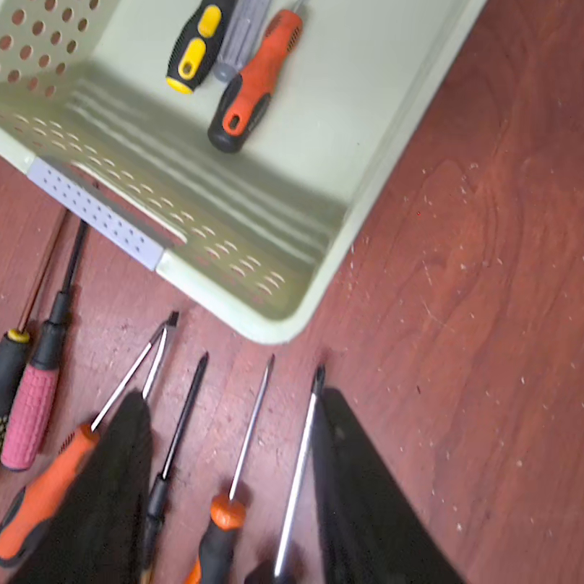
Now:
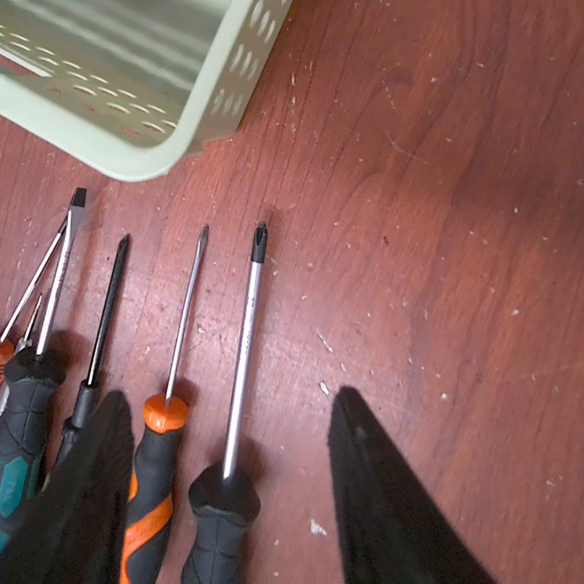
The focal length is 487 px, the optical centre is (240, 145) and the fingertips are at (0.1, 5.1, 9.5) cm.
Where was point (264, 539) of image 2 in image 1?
out of view
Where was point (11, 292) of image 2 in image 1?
[102, 386]
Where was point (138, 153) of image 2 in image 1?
[269, 324]
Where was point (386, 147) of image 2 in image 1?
[422, 313]
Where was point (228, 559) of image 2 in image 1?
out of view
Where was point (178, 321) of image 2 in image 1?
[243, 432]
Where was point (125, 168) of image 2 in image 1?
[256, 333]
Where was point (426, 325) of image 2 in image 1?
[448, 465]
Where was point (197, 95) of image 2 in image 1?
[321, 277]
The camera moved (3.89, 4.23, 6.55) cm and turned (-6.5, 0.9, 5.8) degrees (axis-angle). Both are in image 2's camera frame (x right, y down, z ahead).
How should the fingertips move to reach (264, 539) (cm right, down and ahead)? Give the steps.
Same point in image 1: out of view, so can't triangulate
Estimated depth ≈ 21.3 cm
Right of the camera ≈ 1.1 cm
Down from the camera ≈ 16.1 cm
From the fingertips = (right, down, depth) - fingertips = (1.1, 16.1, 21.3) - (0.1, 5.1, 9.5) = (1.0, 11.0, 11.8) cm
If I closed now, would that point be between the fingertips? no
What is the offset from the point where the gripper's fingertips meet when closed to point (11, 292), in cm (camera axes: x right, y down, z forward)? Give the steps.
Same point in image 1: (102, 386)
Lens distortion: small
Corrected for the turn = (102, 386) rotated by (6.5, -0.9, -5.8) degrees = (122, 334)
Parallax in x = 122 - 11 = 111 px
Pixels from centre = 122 - 240 = -118 px
Depth = (focal length * move right - pixels from centre * move ahead) / parallax = (487 * 3.89 - (-118) * 6.55) / 111 = (1894.43 - (-772.9)) / 111 = 2667.33 / 111 = 24.0 cm
Right of the camera ≈ -11.3 cm
Down from the camera ≈ 6.8 cm
From the fingertips = (right, down, depth) - fingertips = (-11.3, 6.8, 24.0) - (0.1, 5.1, 9.5) = (-11.4, 1.7, 14.5) cm
If I closed now, would that point be between the fingertips? no
